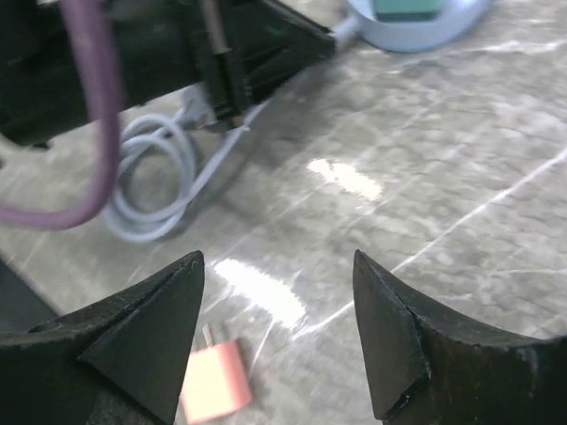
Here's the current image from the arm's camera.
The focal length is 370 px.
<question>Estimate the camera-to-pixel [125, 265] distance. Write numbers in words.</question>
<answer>Thirty centimetres.</answer>
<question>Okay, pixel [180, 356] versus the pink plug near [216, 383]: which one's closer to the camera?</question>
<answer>Pixel [180, 356].</answer>
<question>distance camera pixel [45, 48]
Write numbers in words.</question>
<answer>Seventeen centimetres.</answer>
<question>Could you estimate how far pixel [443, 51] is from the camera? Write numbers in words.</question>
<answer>Twenty-five centimetres.</answer>
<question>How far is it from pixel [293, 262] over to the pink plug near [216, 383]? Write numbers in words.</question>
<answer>Nine centimetres.</answer>
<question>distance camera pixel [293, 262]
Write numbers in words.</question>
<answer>Twenty-six centimetres.</answer>
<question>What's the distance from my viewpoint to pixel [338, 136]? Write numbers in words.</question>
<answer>Twenty-seven centimetres.</answer>
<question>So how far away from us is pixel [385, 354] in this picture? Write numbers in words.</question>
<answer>Nine centimetres.</answer>
